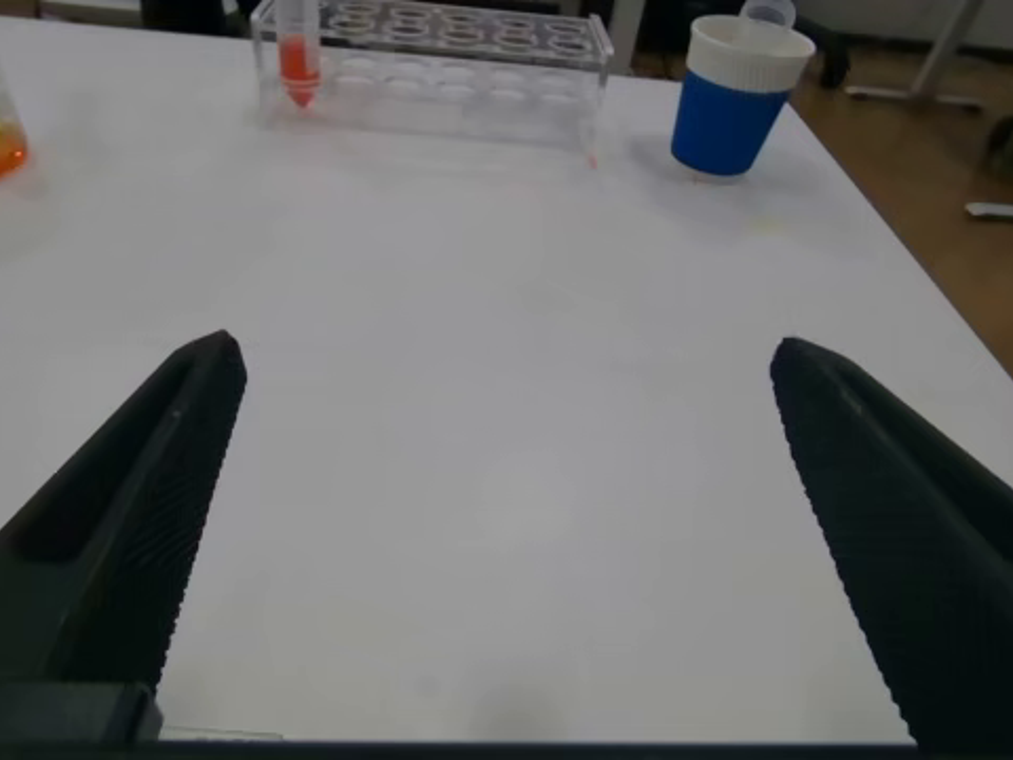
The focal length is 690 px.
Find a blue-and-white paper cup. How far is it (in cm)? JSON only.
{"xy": [741, 81], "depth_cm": 42.9}
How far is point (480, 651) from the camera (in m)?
0.23
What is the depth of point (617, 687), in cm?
22.9
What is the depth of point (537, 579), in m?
0.26
